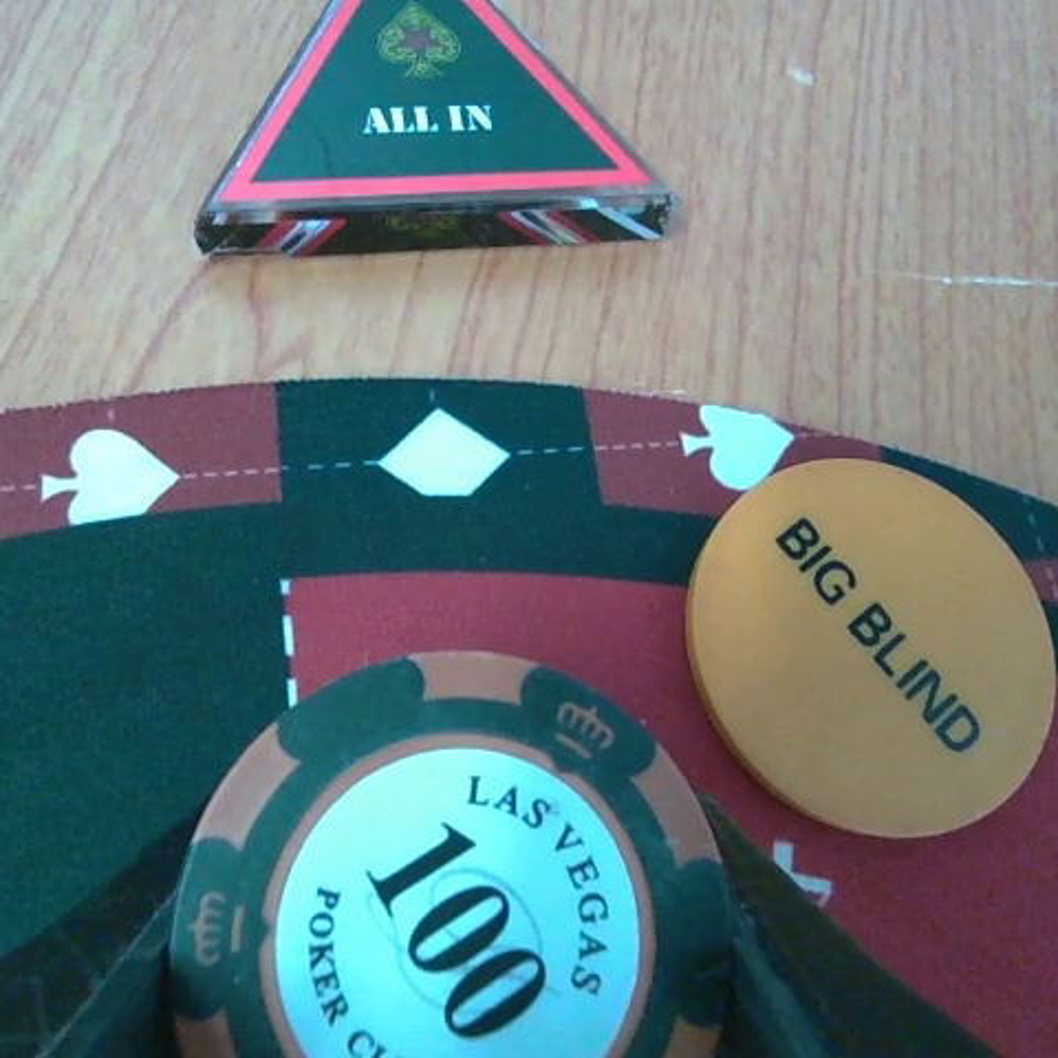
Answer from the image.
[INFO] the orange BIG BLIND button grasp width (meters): 0.05
